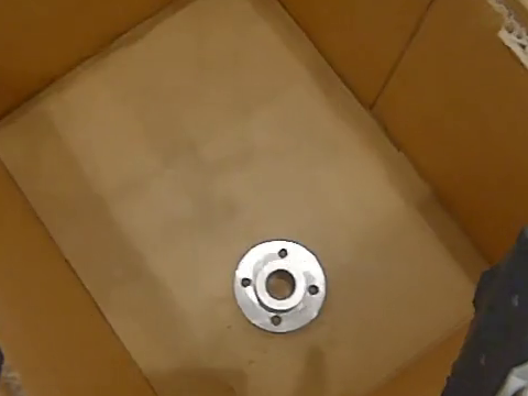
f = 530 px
For the round metal flange at (281, 284), the width is 5.7 centimetres.
